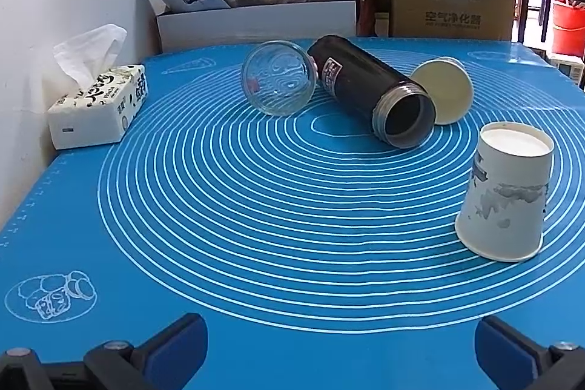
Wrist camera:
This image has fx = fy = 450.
Input: Packing a shelf left to right in the order shown in the photo, does the white paper cup at (x=507, y=193) go in after or before the black flask at (x=373, y=90)?
Output: After
Input: From the camera's view, to catch the white paper cup at (x=507, y=193) before it topples sideways into the black flask at (x=373, y=90), put the support on its left or right side?
Output: Left
